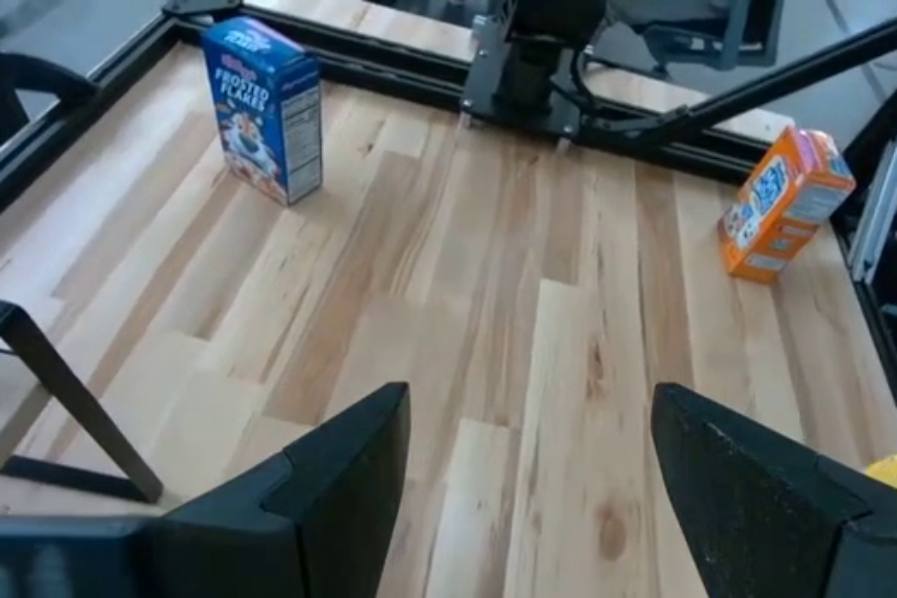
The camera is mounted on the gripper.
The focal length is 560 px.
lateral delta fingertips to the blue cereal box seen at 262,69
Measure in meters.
left: 0.165
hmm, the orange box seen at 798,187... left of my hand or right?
right
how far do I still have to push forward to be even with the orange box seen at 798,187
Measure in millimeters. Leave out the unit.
352
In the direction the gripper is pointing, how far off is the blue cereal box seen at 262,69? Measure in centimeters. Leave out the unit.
31.3
